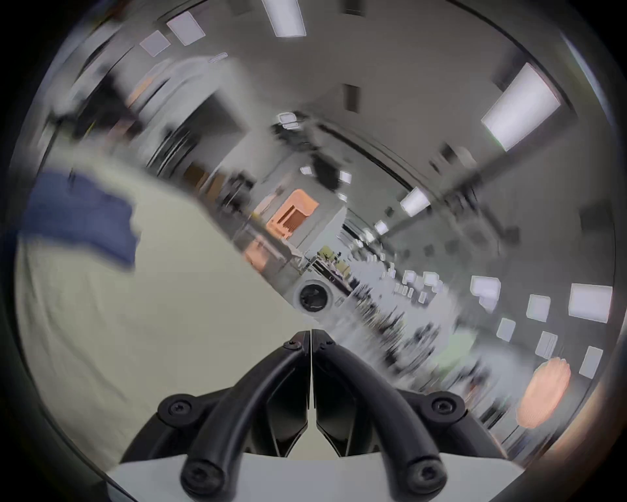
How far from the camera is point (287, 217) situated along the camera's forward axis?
7392 mm

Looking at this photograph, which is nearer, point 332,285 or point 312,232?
point 332,285

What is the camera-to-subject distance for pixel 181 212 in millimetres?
858

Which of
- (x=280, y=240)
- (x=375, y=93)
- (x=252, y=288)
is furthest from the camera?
(x=375, y=93)

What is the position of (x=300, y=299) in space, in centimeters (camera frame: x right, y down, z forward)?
(-16.9, 60.6, 227.1)

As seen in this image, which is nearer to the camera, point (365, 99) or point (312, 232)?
point (365, 99)

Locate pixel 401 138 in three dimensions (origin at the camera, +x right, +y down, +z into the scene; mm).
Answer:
(2768, -3587, 4758)

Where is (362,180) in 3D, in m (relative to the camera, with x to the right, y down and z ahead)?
(2.461, -3.573, 8.785)

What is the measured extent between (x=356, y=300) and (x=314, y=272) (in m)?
6.96

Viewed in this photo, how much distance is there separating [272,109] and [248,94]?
9.195 ft

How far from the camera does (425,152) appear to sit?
4514mm

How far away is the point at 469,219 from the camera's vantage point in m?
2.71

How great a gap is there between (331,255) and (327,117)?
5.89 meters

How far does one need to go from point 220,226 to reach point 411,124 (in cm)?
560.5

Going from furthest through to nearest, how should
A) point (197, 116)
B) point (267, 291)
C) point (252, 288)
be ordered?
point (197, 116)
point (267, 291)
point (252, 288)

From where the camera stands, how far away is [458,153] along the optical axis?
3531mm

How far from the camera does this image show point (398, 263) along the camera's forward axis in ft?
27.68

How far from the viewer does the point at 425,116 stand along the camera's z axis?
3421 millimetres

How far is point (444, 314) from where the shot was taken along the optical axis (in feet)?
18.83

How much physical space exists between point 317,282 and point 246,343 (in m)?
1.70

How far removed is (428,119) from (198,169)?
21.753ft

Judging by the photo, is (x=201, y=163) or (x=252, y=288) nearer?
(x=252, y=288)

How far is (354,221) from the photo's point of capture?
349.30 inches
